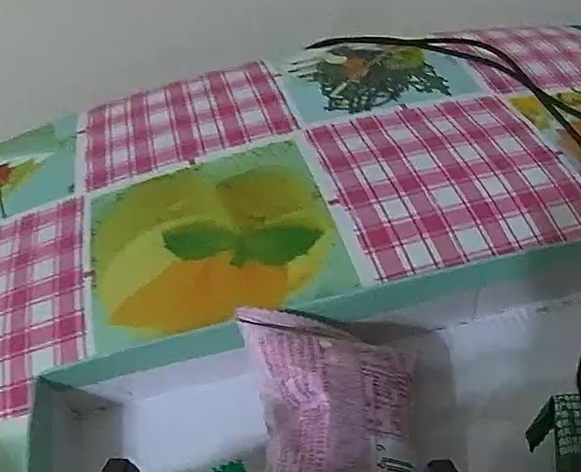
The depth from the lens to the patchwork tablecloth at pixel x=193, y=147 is 284 mm.
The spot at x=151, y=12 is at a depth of 317 mm.
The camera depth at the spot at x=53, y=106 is 331 mm.
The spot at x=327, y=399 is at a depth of 134 mm.
